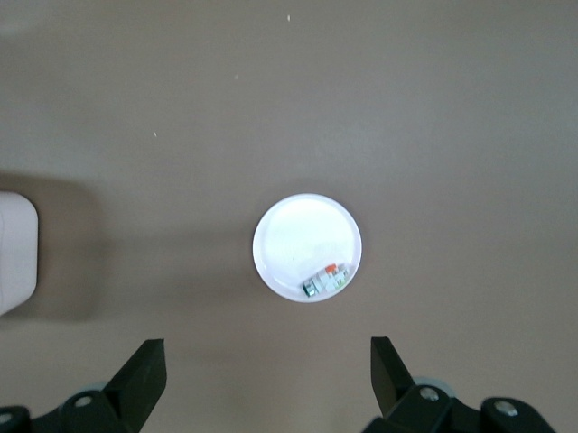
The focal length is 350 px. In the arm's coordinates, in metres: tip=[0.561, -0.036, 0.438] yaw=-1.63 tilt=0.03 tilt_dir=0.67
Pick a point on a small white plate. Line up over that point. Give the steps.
Small white plate: at (308, 234)
Going straight down, the gripper lands at: (287, 228)
Error right in the picture ≈ 0.036 m
Error up in the picture ≈ -0.010 m
Picture right, in the arm's axes = (cos(yaw), sin(yaw)) = (cos(-1.63), sin(-1.63)) = (-0.059, -0.998)
Picture up, in the arm's axes = (-sin(yaw), cos(yaw)) = (0.998, -0.059)
Move = error right × picture right + error up × picture up = 0.036 × (-0.059, -0.998) + (-0.010) × (0.998, -0.059) = (-0.012, -0.035) m
Target = tip + move = (0.561, -0.036) + (-0.012, -0.035) = (0.549, -0.071) m
Distance to move = √((-0.012)² + (-0.035)²) = 0.037 m
Lined up to begin with (within 0.02 m)? 0.037 ≥ 0.02, so no
